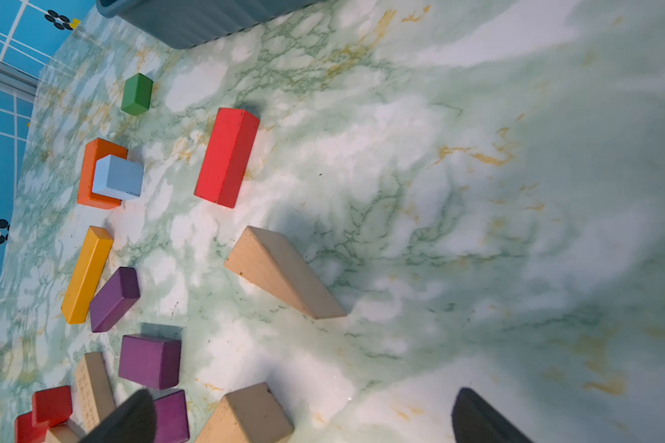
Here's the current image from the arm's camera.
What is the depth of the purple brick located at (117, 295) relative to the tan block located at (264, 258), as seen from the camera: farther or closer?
Farther.

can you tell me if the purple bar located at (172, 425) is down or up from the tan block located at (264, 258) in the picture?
Down.

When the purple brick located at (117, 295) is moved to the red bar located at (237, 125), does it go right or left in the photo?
Right.

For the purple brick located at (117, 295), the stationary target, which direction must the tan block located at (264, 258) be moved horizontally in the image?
Left.

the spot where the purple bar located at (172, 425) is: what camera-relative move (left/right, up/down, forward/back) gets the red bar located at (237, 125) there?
Left 1.7 inches, then down 7.2 inches, then forward 0.1 inches.

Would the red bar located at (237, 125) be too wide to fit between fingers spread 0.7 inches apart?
Yes.

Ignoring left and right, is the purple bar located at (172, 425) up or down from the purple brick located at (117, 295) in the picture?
Down.

